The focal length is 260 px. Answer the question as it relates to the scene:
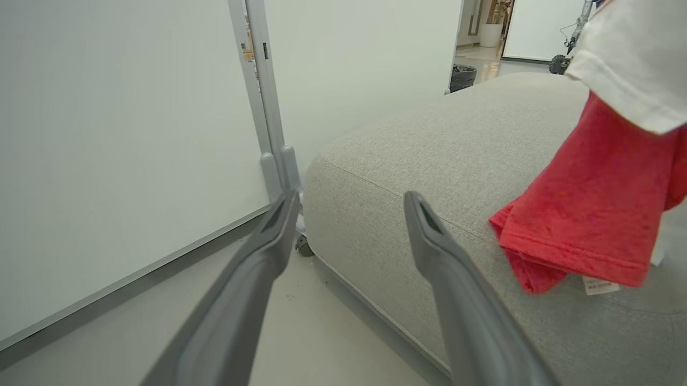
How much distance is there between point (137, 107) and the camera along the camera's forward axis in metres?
0.48

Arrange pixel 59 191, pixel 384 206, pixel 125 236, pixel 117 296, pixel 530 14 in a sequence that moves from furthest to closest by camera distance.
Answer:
pixel 530 14
pixel 117 296
pixel 125 236
pixel 59 191
pixel 384 206

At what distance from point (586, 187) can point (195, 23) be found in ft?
2.11

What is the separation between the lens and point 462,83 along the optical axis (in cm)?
136.3

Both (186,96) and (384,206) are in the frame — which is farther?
(186,96)

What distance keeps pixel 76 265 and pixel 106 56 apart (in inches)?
15.82

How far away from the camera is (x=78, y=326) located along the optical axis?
545 millimetres

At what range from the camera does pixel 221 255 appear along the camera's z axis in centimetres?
71.6

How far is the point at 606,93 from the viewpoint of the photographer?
162 mm

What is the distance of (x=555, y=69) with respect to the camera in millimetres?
2613

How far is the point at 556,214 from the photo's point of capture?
218 millimetres

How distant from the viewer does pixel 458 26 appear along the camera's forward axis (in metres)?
1.14

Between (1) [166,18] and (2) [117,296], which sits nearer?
(1) [166,18]

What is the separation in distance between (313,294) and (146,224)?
398 millimetres

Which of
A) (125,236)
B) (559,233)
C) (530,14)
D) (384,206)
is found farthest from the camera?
(530,14)

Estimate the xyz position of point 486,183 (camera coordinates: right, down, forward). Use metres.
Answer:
(0.185, -0.002, 0.338)

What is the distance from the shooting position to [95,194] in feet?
1.57

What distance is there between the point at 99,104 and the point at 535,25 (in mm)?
3949

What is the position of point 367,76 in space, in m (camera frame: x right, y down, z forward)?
(0.082, -0.360, 0.875)

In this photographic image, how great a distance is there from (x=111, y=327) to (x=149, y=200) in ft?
0.96

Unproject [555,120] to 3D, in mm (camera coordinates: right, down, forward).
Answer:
(403, -122, 486)

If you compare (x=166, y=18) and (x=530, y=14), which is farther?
(x=530, y=14)

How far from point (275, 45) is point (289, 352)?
0.67 meters
